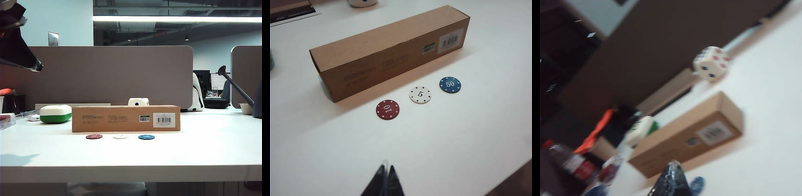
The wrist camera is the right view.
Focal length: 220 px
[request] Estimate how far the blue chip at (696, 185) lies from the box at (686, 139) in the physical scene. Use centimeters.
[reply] approx. 8.5 centimeters
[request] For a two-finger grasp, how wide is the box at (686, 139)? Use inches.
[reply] approx. 3.6 inches
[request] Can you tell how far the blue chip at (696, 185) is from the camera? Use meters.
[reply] approx. 0.377 meters
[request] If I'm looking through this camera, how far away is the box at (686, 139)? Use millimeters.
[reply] approx. 428 millimeters
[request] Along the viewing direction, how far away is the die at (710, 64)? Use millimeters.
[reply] approx. 633 millimeters
